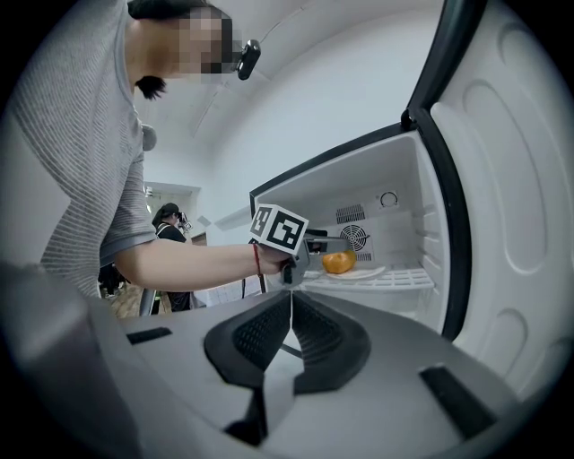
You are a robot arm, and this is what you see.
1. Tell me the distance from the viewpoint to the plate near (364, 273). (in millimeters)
270 mm
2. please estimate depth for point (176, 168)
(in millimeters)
1914 mm
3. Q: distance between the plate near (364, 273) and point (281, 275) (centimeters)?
18 cm
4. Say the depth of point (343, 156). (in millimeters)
209 mm
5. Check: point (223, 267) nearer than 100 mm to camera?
no
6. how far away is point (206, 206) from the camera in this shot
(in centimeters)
232 cm
